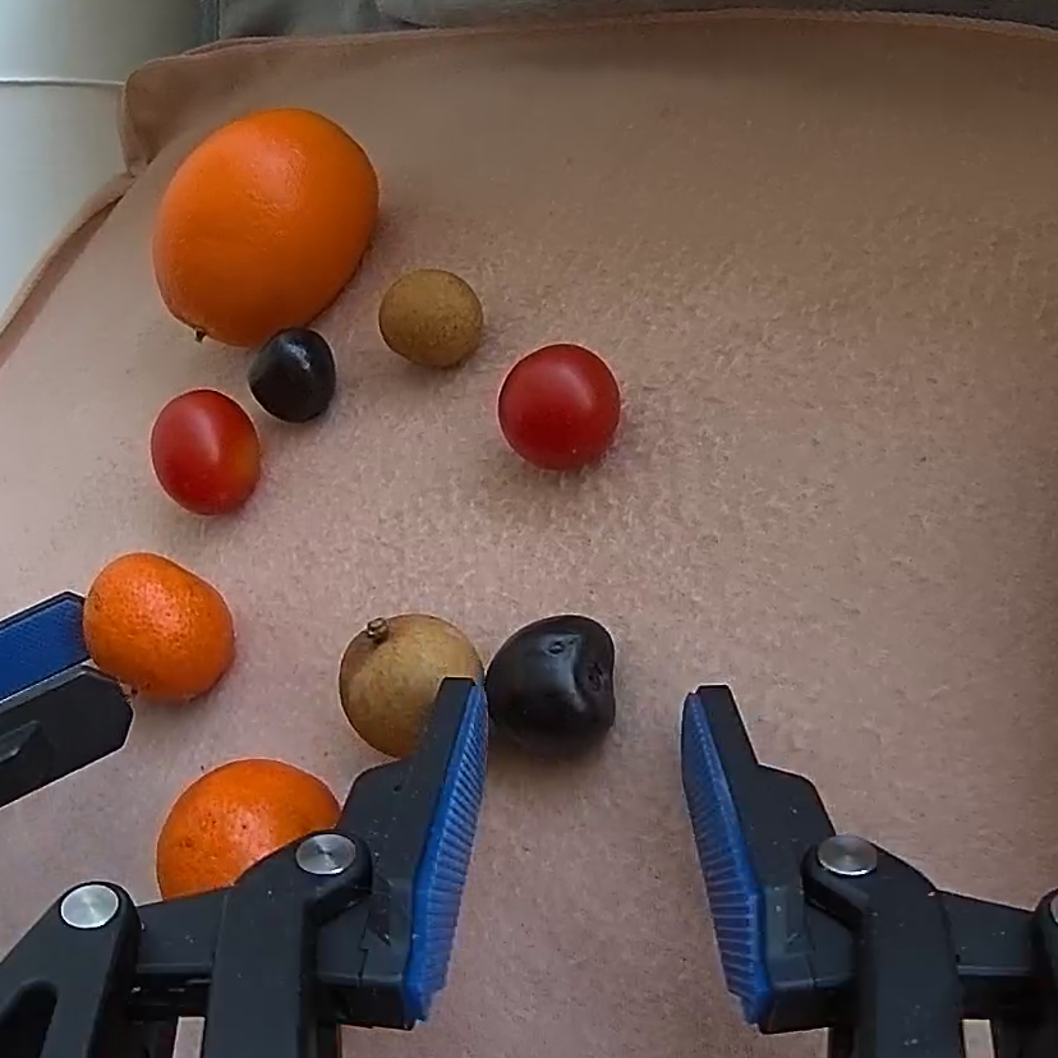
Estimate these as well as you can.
If this photo were rotated a quarter turn clockwise, would the brown round fruit @ <395, 666> end up above or below the red tomato @ <559, 400>? -> above
If this photo were flipped vertically, top to bottom, would the red tomato @ <559, 400> be on the right or left side of the brown round fruit @ <395, 666>? -> right
If objects in the photo were listed from top to bottom, which of the dark fruit @ <552, 677> or the red tomato @ <559, 400> would come later? -> the dark fruit
